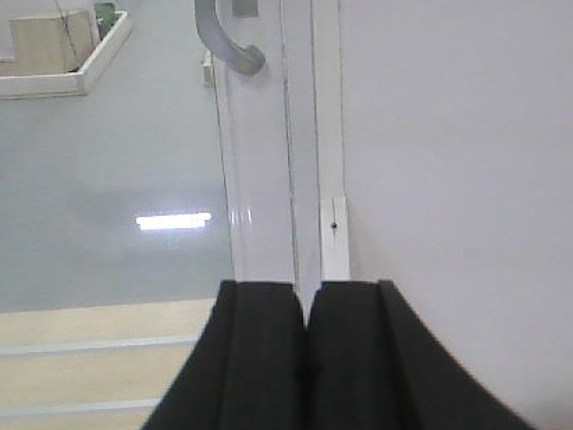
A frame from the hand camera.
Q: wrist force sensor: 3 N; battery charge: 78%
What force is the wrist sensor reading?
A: 3 N
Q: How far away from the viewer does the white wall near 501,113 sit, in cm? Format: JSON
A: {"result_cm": 77.2}
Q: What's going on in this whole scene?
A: Two dark gripper fingers rise from the bottom edge, with nothing clearly held between them. Behind them are pale upright panels on the right and a smooth grey surface on the left with a bright streak of light on it. A curved grey piece is near the top, and a beige boxy object sits by a white edge in the top left.
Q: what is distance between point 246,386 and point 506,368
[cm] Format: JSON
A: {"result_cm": 93.1}
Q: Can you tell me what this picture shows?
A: A dark two-fingered gripper points towards pale panels and a smooth grey surface, with a box-like object in the top left corner.
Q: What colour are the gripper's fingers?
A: They are black.
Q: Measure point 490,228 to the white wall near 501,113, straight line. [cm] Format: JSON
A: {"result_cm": 15.2}
